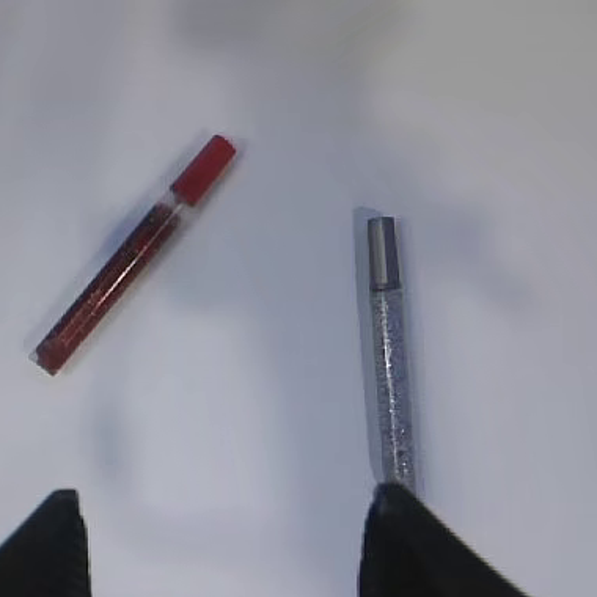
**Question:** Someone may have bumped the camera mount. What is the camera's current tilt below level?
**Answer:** around 83°

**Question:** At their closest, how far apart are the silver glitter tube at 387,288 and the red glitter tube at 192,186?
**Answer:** around 67 mm

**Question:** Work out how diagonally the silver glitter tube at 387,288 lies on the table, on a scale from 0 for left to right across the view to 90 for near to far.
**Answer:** around 86°

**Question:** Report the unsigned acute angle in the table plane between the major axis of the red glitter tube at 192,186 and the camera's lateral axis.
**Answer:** around 51°

